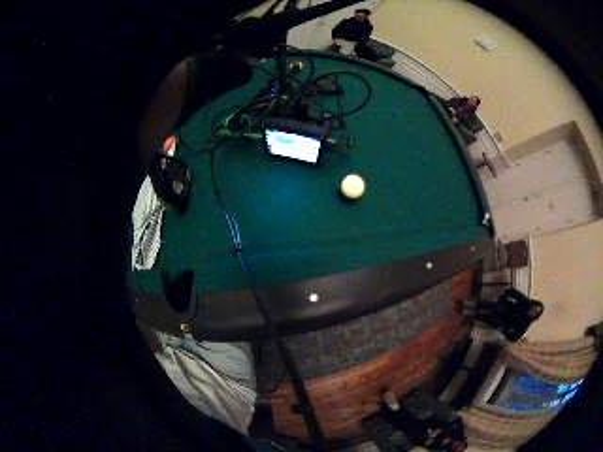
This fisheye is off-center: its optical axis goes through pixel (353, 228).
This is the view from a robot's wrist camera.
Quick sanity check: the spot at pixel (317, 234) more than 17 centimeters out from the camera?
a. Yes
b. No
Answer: a
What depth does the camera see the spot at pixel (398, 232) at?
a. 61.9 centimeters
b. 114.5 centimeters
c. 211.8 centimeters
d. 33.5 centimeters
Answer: d
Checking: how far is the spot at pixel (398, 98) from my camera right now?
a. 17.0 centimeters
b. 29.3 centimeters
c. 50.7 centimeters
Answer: c
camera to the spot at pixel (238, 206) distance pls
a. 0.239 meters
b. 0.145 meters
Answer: a
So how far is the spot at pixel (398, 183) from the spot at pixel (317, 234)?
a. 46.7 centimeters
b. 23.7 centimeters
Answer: b
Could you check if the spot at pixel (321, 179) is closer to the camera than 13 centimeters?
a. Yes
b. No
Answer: b
